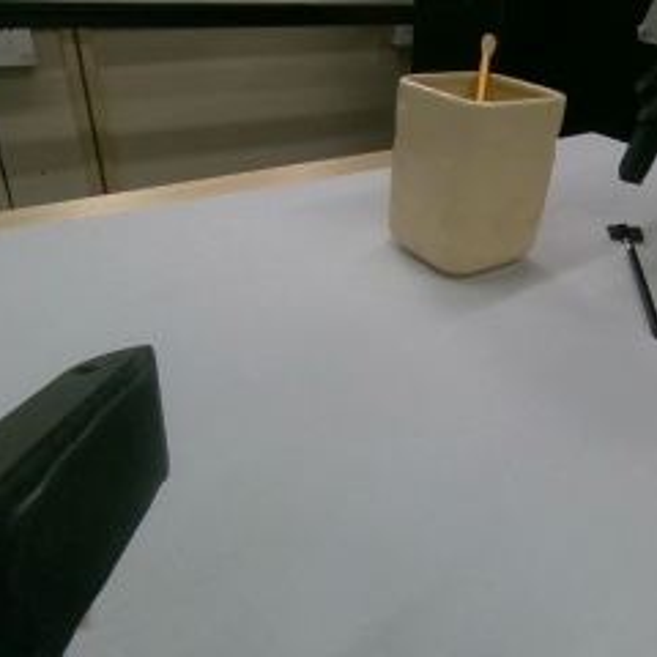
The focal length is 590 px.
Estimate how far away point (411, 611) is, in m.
0.187
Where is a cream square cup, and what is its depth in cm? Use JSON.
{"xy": [474, 146], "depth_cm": 32.9}
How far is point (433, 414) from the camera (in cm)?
26.8
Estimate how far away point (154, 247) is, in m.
0.389
